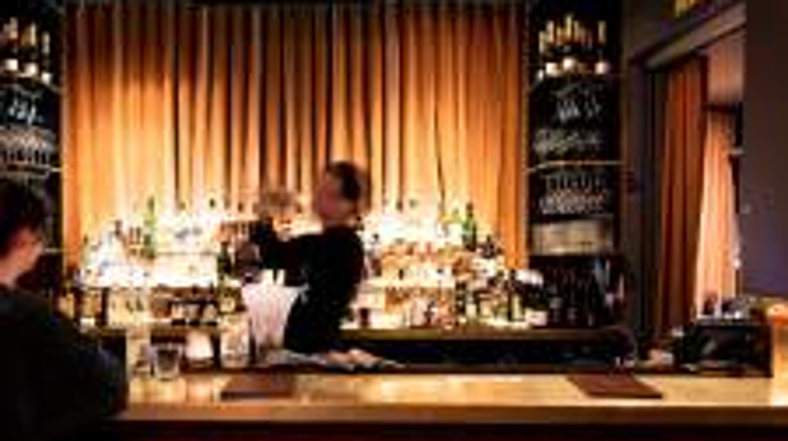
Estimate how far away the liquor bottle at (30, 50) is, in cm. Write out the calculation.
Edges: (29, 23), (31, 79)
Real span ≈ 33.5 cm
Span in pixels = √((31 - 29)² + (79 - 23)²) = 56 px
Focal length ≈ 890 px
Depth = focal length · real span / span in pixels = 890 · 33.5 / 56 = 532.4 cm
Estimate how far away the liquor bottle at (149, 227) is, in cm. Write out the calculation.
Edges: (151, 195), (149, 258)
Real span ≈ 39.0 cm
Span in pixels = √((151 - 149)² + (258 - 195)²) = 63 px
Depth = focal length · real span / span in pixels = 890 · 39.0 / 63 = 551.0 cm
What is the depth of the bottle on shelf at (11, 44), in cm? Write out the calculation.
Edges: (10, 18), (10, 73)
Real span ≈ 32.4 cm
Span in pixels = 73 - 18 = 55 px
Depth = focal length · real span / span in pixels = 890 · 32.4 / 55 = 524.3 cm
